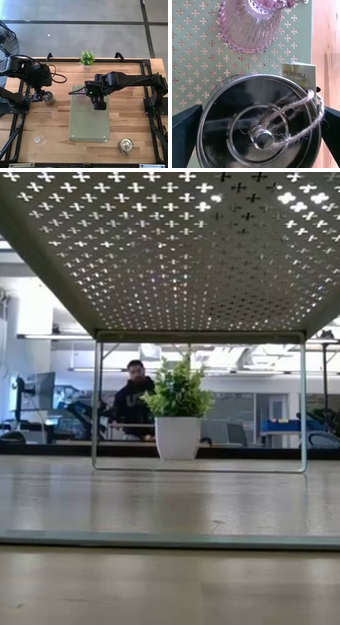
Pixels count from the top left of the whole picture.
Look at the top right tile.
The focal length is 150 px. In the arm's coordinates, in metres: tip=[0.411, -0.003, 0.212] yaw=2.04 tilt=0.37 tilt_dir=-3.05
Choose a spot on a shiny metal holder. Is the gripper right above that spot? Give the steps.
Shiny metal holder: pixel (252, 124)
Going straight down, the gripper lands at: (261, 109)
Error right in the picture ≈ -0.010 m
Error up in the picture ≈ -0.005 m
Picture right, in the arm's axes = (cos(yaw), sin(yaw)) = (cos(2.04), sin(2.04)) = (-0.452, 0.892)
Picture up, in the arm's axes = (-sin(yaw), cos(yaw)) = (-0.892, -0.452)
Move = error right × picture right + error up × picture up = -0.010 × (-0.452, 0.892) + (-0.005) × (-0.892, -0.452) = (0.009, -0.007) m
Target = tip + move = (0.411, -0.003) + (0.009, -0.007) = (0.420, -0.010) m
Length of the move = √(0.009² + (-0.007)²) = 0.011 m
Lined up (within 0.02 m)? 0.011 < 0.02, so yes
